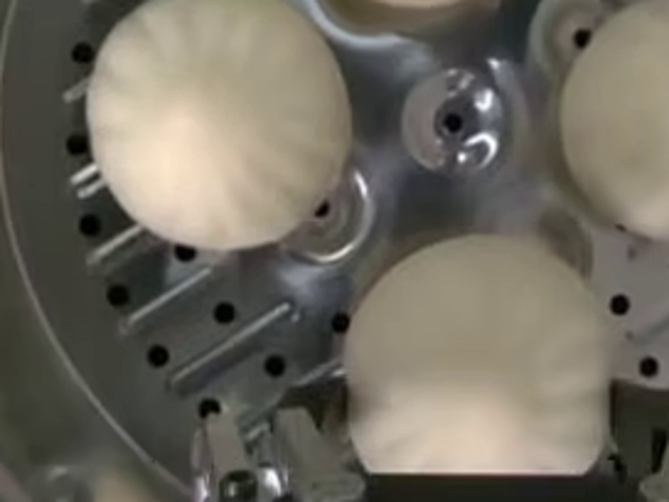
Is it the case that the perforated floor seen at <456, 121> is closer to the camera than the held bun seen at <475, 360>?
no
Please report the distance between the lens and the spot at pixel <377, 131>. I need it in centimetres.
26.5 centimeters
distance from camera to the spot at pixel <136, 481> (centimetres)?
25.9 centimeters
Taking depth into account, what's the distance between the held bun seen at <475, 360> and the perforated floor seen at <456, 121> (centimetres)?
8.2 centimeters
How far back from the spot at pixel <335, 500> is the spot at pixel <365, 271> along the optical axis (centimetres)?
12.1 centimeters
